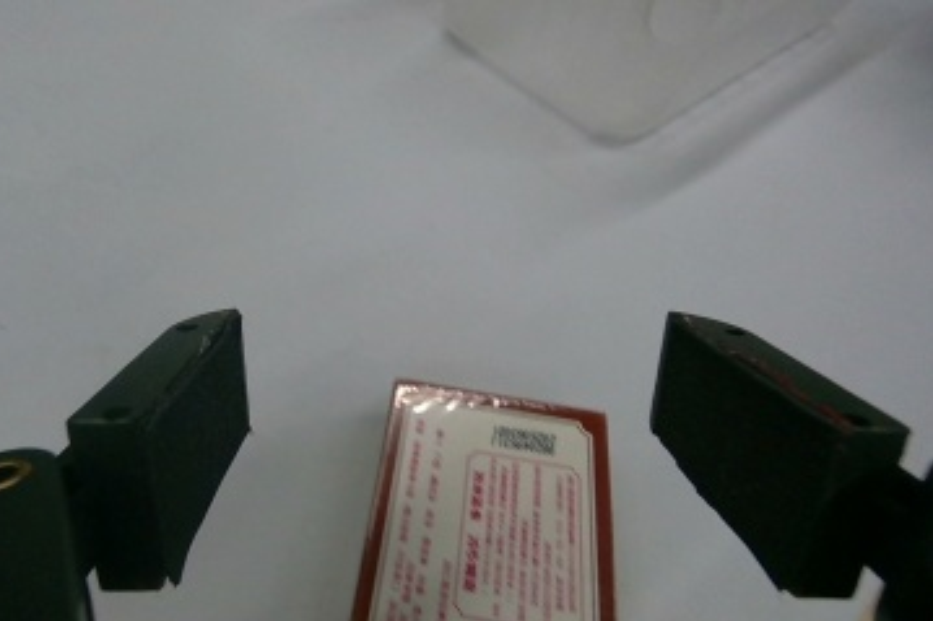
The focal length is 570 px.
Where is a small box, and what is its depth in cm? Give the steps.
Position in the image: (489, 541)
Opposite edges: (375, 502), (609, 502)
Apparent size = 609 - 375 = 234 px
Real size: about 5.6 cm
Distance = focal length * real size / apparent size = 570 * 5.6 / 234 = 13.6 cm
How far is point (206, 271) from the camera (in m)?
0.21
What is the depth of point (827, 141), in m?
0.27
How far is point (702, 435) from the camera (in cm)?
8.7
